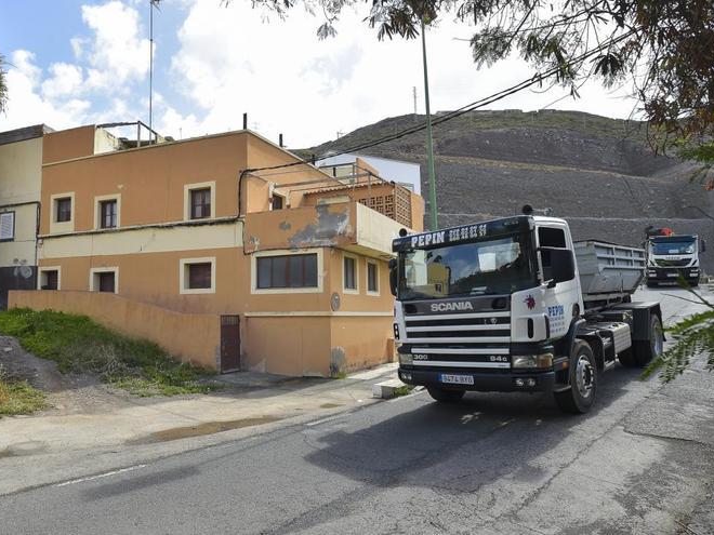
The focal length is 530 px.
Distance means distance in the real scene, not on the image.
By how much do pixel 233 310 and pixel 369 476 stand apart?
1162 cm

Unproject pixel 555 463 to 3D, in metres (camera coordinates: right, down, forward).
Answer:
(2.12, 2.10, 5.84)

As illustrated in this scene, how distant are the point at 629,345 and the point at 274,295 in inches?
370

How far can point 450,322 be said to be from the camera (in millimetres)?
7750

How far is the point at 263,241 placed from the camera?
1614 centimetres

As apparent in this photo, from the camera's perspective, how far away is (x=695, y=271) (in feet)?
84.4

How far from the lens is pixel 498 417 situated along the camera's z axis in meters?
8.00

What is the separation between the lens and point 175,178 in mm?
17883

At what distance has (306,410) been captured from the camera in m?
10.5

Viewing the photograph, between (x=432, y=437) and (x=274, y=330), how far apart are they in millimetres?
9499

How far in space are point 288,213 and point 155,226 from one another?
205 inches

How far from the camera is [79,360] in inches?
548

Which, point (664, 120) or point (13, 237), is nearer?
point (664, 120)

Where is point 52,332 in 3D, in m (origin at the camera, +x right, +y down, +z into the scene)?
(-9.14, 1.95, 15.58)

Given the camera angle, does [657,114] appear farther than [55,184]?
No

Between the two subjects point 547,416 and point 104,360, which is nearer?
point 547,416

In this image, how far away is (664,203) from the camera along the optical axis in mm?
66380

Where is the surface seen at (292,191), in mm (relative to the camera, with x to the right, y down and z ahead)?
(-2430, -2843, 19961)

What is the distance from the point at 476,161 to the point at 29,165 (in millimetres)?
62942

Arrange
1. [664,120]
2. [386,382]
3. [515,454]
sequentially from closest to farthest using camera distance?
[664,120]
[515,454]
[386,382]

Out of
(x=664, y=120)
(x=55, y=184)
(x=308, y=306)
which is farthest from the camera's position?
(x=55, y=184)

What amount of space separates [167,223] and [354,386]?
886cm

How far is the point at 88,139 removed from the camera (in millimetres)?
19901
